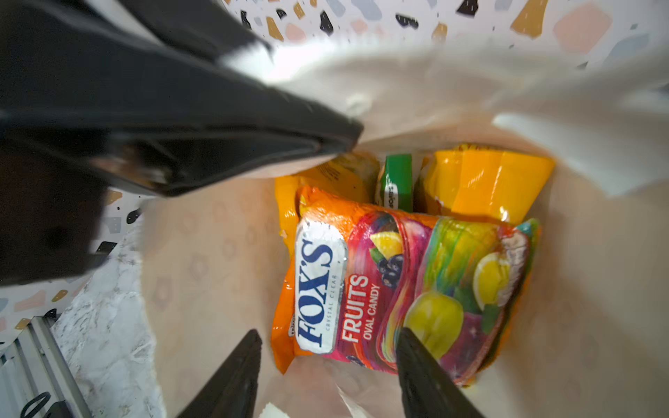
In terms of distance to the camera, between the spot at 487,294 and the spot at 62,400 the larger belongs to the spot at 62,400.
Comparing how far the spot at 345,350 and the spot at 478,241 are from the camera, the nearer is the spot at 478,241.
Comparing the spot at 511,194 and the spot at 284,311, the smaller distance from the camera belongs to the spot at 511,194.
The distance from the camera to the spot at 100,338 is 39.5 cm.
